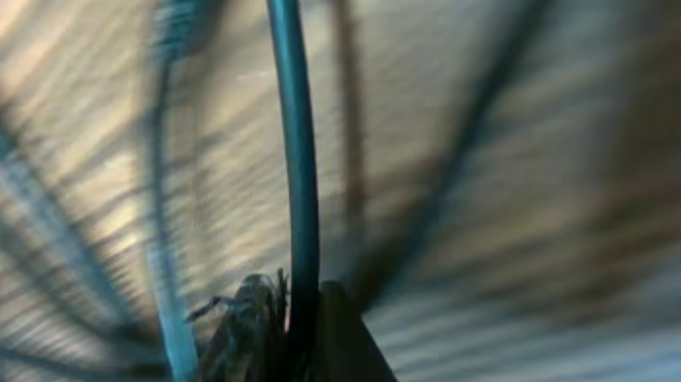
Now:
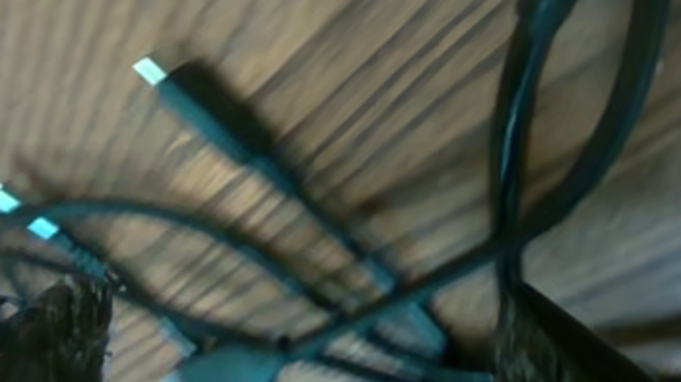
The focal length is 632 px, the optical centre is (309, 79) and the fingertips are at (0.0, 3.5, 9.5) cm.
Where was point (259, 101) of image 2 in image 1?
out of view
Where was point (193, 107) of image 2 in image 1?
out of view
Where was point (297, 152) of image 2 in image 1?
[15, 121]
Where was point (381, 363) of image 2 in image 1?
[66, 347]
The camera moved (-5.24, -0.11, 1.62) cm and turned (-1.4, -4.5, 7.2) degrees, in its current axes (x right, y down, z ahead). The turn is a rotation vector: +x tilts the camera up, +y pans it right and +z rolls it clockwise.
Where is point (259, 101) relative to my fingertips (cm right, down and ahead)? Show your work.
In image 1: out of view, so can't triangulate
Estimated depth ≈ 13.1 cm
Right of the camera = (x - centre x) * depth / focal length = (259 - 309) * 13.1 / 632 = -1.0 cm
Down from the camera = (y - centre y) * depth / focal length = (101 - 79) * 13.1 / 632 = 0.5 cm
Offset = (right, down, depth) - fingertips = (-1.0, 0.5, 13.1) - (0.0, 3.5, 9.5) = (-1.0, -3.0, 3.6) cm
Between the fingers? no
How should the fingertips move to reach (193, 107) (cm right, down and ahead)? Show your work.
In image 1: out of view, so can't triangulate
Estimated depth ≈ 12.5 cm
Right of the camera = (x - centre x) * depth / focal length = (193 - 309) * 12.5 / 632 = -2.3 cm
Down from the camera = (y - centre y) * depth / focal length = (107 - 79) * 12.5 / 632 = 0.6 cm
Offset = (right, down, depth) - fingertips = (-2.3, 0.6, 12.5) - (0.0, 3.5, 9.5) = (-2.3, -2.9, 3.0) cm
Between the fingers? no
